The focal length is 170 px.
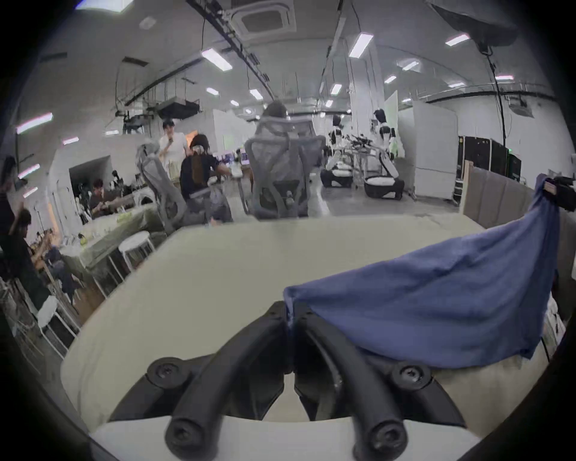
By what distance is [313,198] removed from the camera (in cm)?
293.9

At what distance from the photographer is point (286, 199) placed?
45.33 inches

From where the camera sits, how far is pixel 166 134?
1945mm

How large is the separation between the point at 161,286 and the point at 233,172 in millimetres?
1009

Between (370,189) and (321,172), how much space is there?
1241 millimetres

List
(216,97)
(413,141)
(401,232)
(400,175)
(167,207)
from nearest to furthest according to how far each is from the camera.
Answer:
(401,232)
(167,207)
(413,141)
(400,175)
(216,97)

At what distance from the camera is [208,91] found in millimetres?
4980

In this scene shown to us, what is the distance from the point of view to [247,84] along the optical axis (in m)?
5.12

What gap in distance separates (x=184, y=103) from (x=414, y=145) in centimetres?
697.8

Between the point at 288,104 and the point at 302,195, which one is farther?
the point at 288,104

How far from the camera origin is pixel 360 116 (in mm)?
4404

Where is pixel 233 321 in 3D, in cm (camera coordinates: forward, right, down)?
(38.7, -14.3, 23.5)

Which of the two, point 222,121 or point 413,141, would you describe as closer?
point 413,141

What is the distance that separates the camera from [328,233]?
0.76 meters

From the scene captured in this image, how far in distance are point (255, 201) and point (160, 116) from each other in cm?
672.5

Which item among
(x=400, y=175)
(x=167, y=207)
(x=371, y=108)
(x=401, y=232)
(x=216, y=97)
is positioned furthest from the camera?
(x=216, y=97)

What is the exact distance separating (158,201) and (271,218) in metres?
1.00

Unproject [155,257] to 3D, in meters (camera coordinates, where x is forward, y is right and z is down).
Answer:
(0.716, -0.696, 0.137)

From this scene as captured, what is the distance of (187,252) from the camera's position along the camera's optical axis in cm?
72.7

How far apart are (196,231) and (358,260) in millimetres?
890

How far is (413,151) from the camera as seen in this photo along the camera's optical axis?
7.530 ft

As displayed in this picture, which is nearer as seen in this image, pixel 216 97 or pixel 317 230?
pixel 317 230

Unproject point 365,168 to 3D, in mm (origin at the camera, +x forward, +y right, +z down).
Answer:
(3371, 1705, -1373)
